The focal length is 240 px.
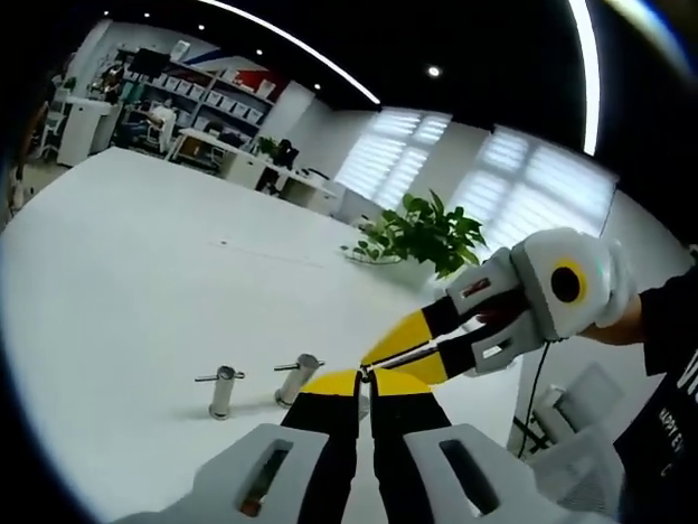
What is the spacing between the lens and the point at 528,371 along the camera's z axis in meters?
1.67

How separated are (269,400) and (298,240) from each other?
1.738 ft

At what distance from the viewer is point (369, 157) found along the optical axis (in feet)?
12.96

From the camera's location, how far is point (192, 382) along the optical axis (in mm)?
163

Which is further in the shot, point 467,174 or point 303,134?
point 303,134

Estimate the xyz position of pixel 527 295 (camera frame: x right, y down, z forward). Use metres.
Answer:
(0.125, 0.023, 0.132)

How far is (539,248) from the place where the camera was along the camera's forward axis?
11.1cm

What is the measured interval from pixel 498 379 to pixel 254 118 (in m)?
5.46

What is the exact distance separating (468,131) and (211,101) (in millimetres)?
4635

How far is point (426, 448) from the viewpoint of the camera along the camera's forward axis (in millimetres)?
47

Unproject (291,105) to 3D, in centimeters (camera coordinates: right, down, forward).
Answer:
(-132.9, -349.6, 439.0)

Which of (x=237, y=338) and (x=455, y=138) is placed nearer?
(x=237, y=338)

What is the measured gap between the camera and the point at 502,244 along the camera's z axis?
2104mm

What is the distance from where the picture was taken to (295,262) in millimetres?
533

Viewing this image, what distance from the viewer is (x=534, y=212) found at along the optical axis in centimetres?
190.3

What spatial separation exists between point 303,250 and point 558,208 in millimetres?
2585

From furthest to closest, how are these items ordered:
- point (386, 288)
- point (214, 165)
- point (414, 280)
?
point (214, 165) → point (414, 280) → point (386, 288)
